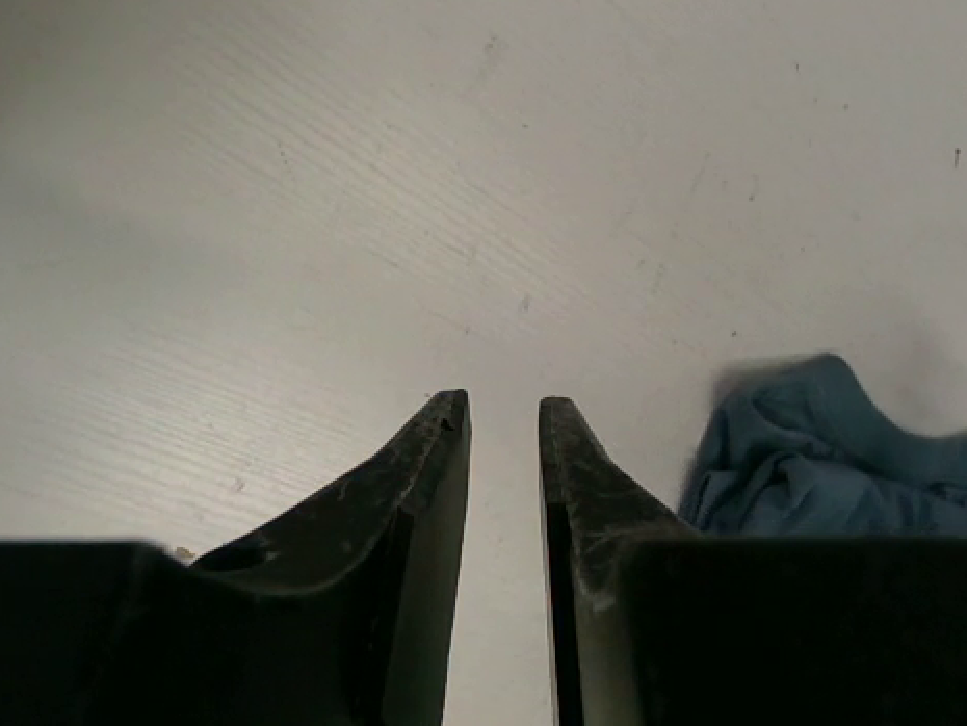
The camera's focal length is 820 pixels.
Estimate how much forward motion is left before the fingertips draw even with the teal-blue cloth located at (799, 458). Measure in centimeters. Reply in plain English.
Along where the gripper points, the separation between its tips and the teal-blue cloth located at (799, 458) is 11.6 cm.
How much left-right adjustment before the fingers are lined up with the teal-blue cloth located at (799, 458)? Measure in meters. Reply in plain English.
The left/right displacement of the teal-blue cloth located at (799, 458) relative to the tool tip is 0.133 m to the right.
